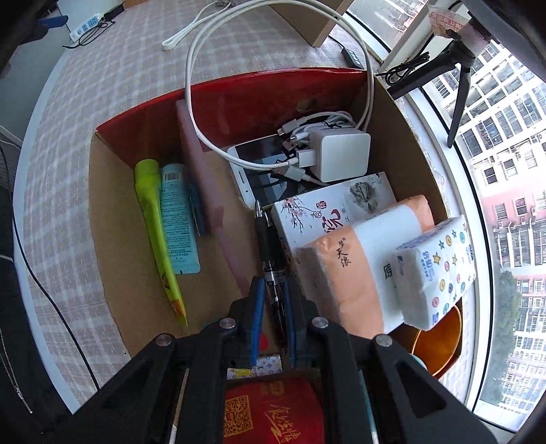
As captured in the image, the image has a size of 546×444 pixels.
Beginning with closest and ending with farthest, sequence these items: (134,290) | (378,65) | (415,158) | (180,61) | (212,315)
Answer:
(134,290)
(415,158)
(212,315)
(180,61)
(378,65)

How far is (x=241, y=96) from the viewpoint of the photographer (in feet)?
0.463

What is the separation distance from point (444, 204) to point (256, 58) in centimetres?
30.2

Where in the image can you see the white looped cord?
[190,23]

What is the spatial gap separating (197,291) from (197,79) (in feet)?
0.867

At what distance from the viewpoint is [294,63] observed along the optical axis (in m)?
0.240

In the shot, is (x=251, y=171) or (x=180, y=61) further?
(x=180, y=61)

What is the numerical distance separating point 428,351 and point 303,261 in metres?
0.156

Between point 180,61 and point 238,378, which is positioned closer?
point 238,378

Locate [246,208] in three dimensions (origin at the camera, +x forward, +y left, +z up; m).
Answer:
(0.194, 0.025, 0.018)

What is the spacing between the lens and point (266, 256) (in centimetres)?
18.5

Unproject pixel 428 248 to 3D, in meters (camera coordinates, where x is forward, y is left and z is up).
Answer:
(0.095, -0.088, -0.012)

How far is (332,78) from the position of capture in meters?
0.145

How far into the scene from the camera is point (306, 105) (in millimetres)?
178

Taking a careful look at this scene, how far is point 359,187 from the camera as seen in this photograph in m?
0.179

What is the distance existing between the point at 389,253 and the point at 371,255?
1.4 centimetres

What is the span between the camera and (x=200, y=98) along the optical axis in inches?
5.00

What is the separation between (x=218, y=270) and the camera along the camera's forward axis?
18.7 cm
